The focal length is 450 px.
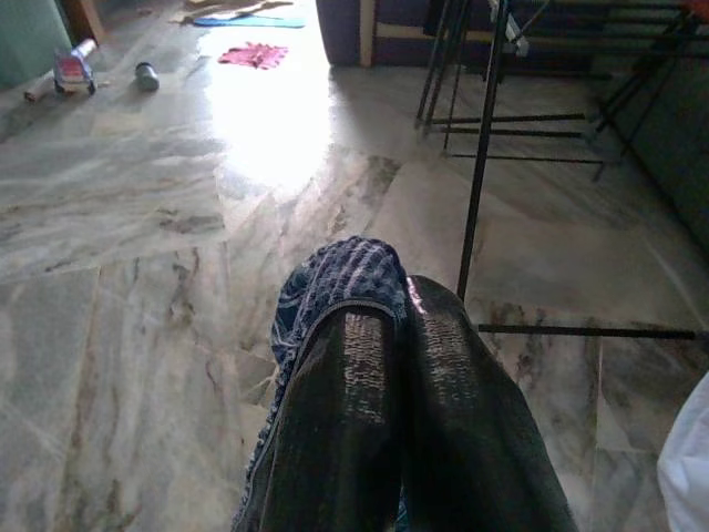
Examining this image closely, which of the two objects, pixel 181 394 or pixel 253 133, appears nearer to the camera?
pixel 181 394

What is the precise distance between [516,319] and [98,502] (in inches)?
30.49

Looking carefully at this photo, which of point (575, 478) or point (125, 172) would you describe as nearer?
point (575, 478)

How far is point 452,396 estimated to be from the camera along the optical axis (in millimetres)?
59

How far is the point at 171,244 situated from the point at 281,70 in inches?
33.74

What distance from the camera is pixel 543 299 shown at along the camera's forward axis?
0.920m

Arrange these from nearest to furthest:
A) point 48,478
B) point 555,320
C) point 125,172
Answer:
1. point 48,478
2. point 555,320
3. point 125,172

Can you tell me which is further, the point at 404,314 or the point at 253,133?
the point at 253,133

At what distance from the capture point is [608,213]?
110.2 centimetres

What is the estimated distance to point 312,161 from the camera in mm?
1225

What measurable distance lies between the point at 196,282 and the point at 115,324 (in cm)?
17.0

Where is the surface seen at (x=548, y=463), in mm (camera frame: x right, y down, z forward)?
(25, 26, 59)

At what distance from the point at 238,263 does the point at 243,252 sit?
34 millimetres

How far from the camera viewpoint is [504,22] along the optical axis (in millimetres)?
637

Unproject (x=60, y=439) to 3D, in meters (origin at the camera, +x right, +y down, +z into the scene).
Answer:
(-0.486, 0.281, 0.729)

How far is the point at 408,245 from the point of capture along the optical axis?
101.7 cm

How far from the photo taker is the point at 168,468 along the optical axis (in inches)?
27.56

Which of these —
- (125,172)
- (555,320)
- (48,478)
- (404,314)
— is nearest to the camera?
(404,314)

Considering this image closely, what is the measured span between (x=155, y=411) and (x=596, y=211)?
1066 millimetres

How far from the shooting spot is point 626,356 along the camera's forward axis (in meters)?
0.841

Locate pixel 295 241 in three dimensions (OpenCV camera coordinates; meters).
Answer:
(-0.144, -0.057, 1.022)

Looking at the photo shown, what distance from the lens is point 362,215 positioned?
1.082m
